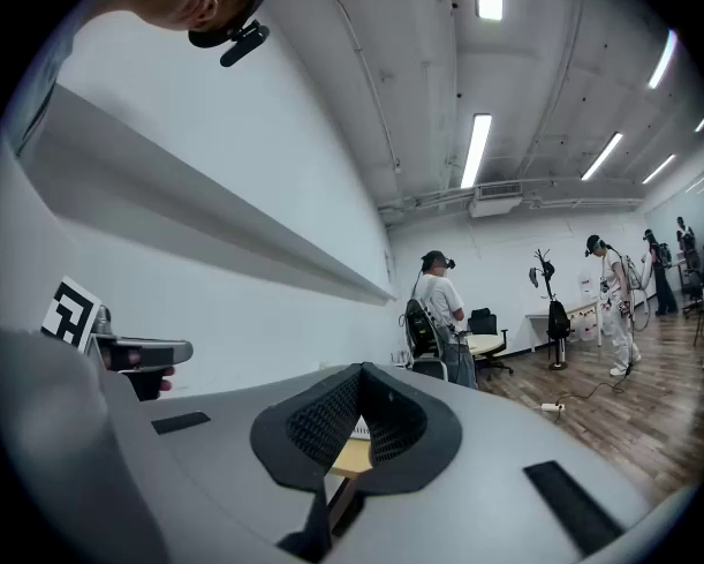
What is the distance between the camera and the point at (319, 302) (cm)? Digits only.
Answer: 101.9
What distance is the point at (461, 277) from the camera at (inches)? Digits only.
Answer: 118.7
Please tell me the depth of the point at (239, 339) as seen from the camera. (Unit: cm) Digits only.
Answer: 50.5
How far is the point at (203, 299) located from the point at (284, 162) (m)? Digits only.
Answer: 0.576
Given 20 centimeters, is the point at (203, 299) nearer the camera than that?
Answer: nope
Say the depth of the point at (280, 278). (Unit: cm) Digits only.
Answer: 73.7
